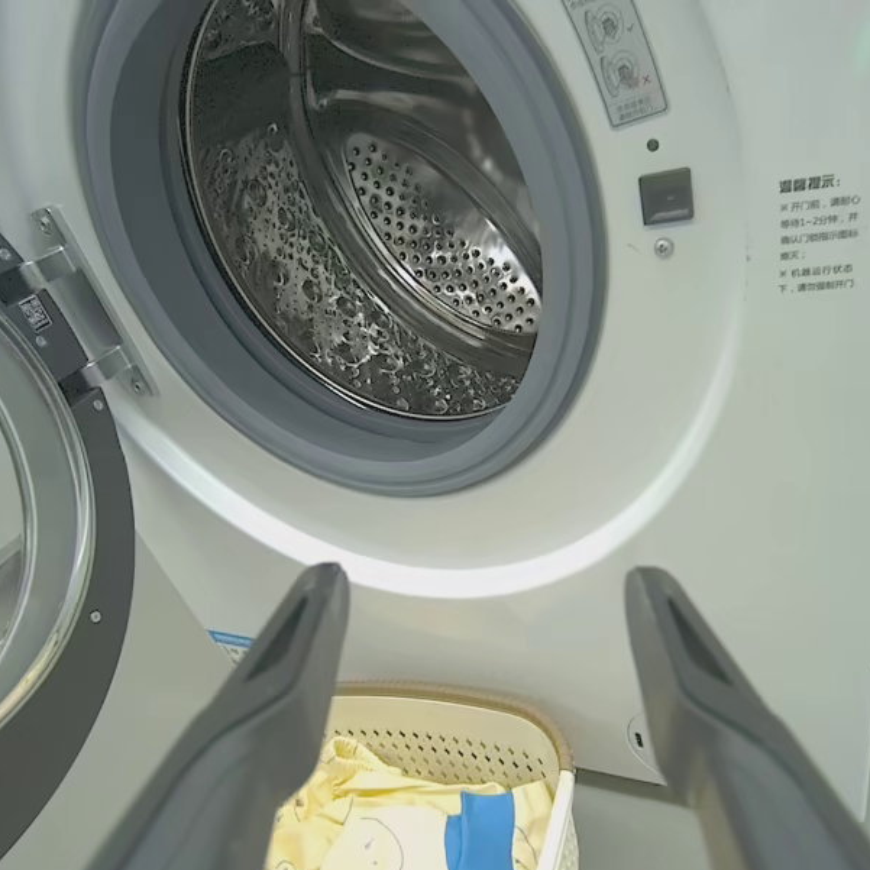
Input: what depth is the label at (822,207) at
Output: Roughly 25 centimetres.
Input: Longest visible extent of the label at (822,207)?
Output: I'd put the label at (822,207) at 4 centimetres.
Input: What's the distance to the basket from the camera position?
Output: Around 52 centimetres.
